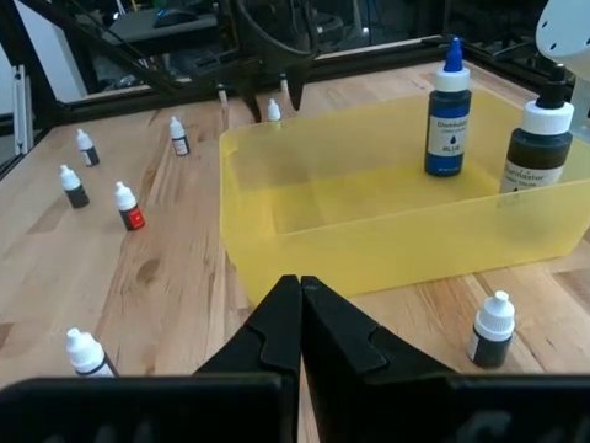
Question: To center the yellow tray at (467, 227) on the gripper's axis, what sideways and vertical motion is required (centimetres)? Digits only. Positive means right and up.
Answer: (11.7, -3.4)

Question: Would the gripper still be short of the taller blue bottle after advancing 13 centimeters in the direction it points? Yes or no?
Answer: Yes.

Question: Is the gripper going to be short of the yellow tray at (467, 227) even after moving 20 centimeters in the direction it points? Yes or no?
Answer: No.

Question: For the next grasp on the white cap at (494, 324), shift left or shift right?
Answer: right

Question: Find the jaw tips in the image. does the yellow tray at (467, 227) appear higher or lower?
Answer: Higher.

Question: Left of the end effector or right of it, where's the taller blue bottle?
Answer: right

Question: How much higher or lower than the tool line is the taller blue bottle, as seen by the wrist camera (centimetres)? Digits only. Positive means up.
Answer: 2.9

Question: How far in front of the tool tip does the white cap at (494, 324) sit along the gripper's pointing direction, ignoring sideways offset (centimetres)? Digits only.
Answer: 7.4

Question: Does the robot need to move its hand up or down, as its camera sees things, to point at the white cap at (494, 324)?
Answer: down

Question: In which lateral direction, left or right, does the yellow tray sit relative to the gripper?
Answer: right

